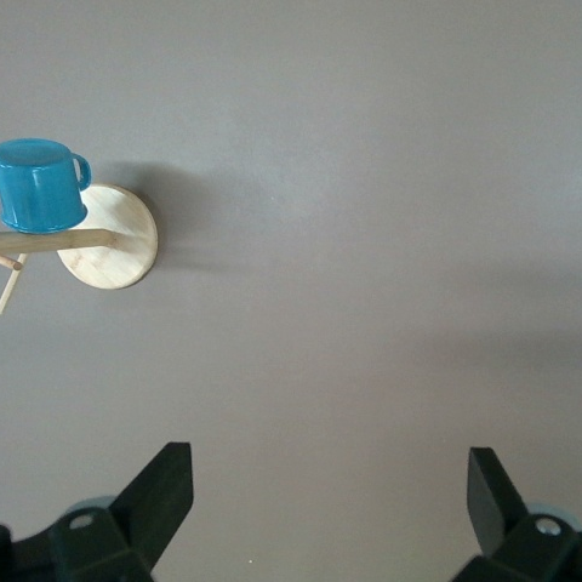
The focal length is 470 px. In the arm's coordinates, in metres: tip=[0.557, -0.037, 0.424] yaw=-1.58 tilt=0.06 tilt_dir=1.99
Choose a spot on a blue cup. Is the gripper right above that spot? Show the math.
Blue cup: pixel (39, 184)
Where the gripper would land: (372, 306)
Error right in the picture ≈ -0.303 m
Error up in the picture ≈ 0.141 m
Picture right, in the arm's axes = (cos(yaw), sin(yaw)) = (cos(-1.58), sin(-1.58)) = (-0.009, -1.000)
Picture up, in the arm's axes = (-sin(yaw), cos(yaw)) = (1.000, -0.009)
Move = error right × picture right + error up × picture up = -0.303 × (-0.009, -1.000) + 0.141 × (1.000, -0.009) = (0.144, 0.302) m
Goal = tip + move = (0.557, -0.037) + (0.144, 0.302) = (0.701, 0.265) m
Distance to move = √(0.144² + 0.302²) = 0.335 m
Lined up (within 0.02 m)? 0.335 ≥ 0.02, so no
